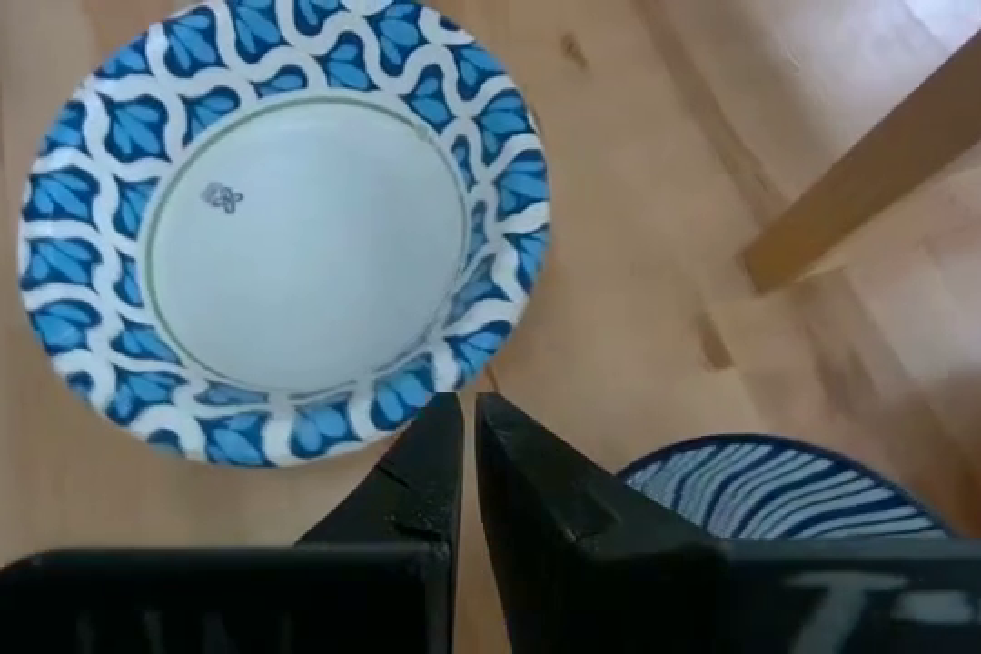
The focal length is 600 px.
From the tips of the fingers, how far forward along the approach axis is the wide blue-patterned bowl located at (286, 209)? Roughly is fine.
15 centimeters in the pointing direction.
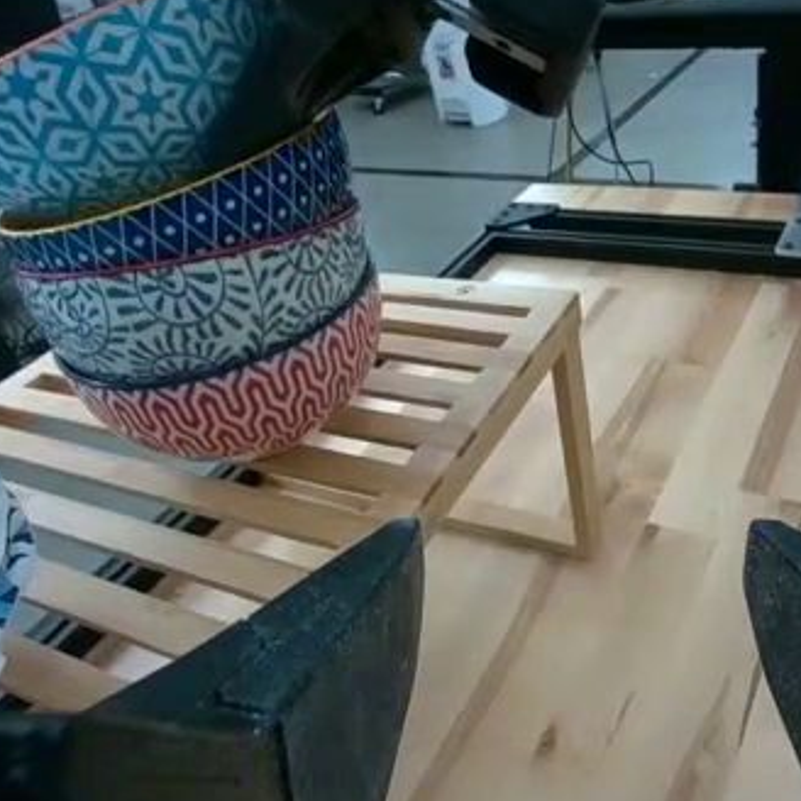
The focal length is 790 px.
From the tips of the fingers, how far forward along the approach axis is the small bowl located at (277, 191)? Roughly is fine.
15 centimeters in the pointing direction.
